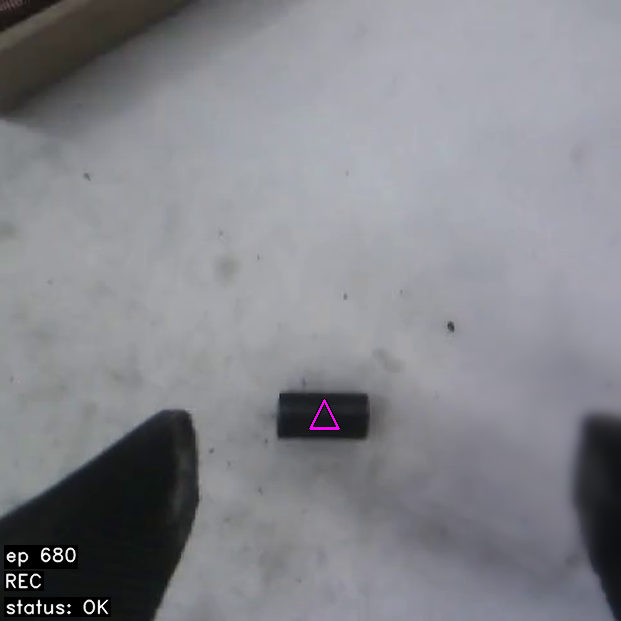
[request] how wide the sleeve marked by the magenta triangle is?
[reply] 17 mm
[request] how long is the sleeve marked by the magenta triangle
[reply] 33 mm
